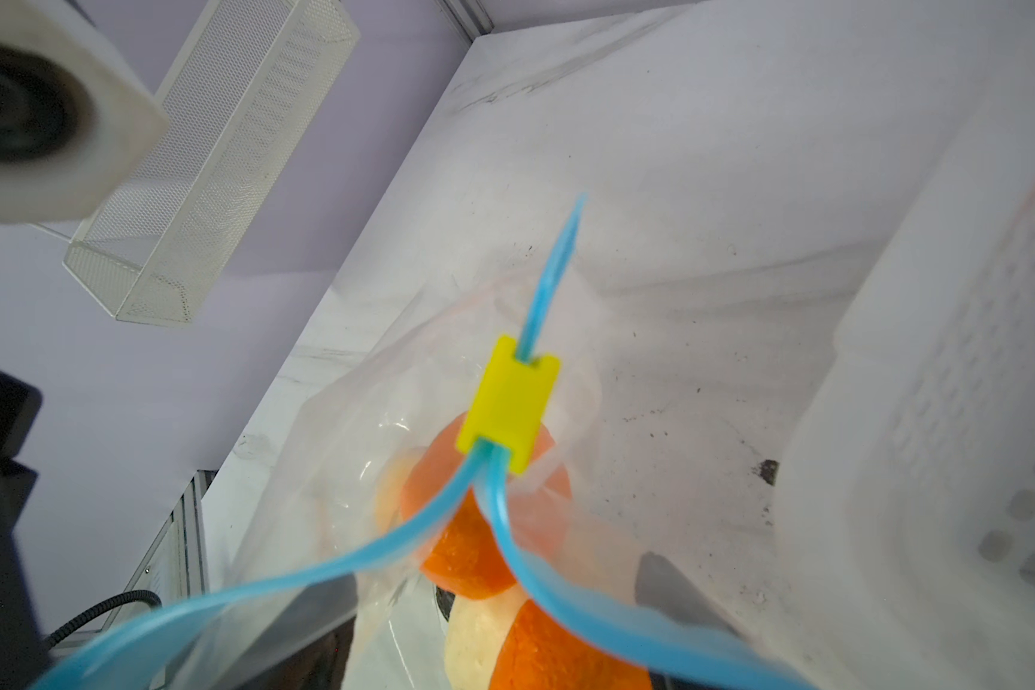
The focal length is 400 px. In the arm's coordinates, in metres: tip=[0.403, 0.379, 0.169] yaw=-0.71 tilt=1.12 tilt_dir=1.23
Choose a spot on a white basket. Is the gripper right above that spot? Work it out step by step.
White basket: pixel (240, 141)
Going straight down, the gripper lands at: (667, 587)
Gap right in the image ~ -0.234 m
Gap up in the image ~ 0.314 m
Image right, in the arm's axes = (cos(yaw), sin(yaw)) = (cos(-0.71), sin(-0.71)) = (0.758, -0.652)
Image up, in the arm's axes = (-sin(yaw), cos(yaw)) = (0.652, 0.758)
Move = gap right * image right + gap up * image up = -0.234 * (0.758, -0.652) + 0.314 * (0.652, 0.758) = (0.027, 0.391) m
Target = tip + move = (0.403, 0.379) + (0.027, 0.391) = (0.430, 0.770) m
Distance to move = sqrt(0.027**2 + 0.391**2) = 0.392 m
Lined up (within 0.02 m)? 0.392 >= 0.02, so no
